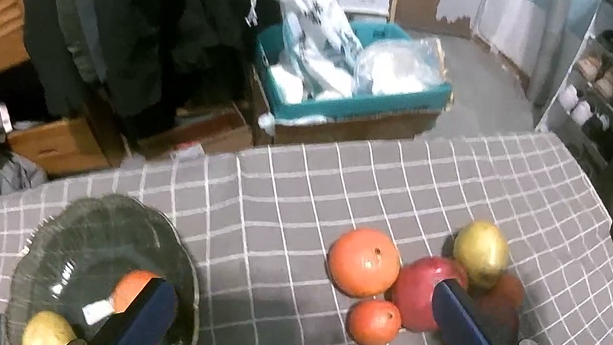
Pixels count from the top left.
Prompt: Is the orange at pixel (364, 259) narrow enough to fit between gripper fingers opened all the way to 3.8 cm?
Options: Yes | No
Response: No

Prompt: In this photo, with respect to the yellowish fruit at pixel (480, 247), does the orange at pixel (364, 259) appear left or right?
Options: right | left
Response: left

Prompt: hey, in this photo is the dark plate at pixel (77, 256) on the left or right side of the yellowish fruit at pixel (480, 247)?
Options: right | left
Response: left

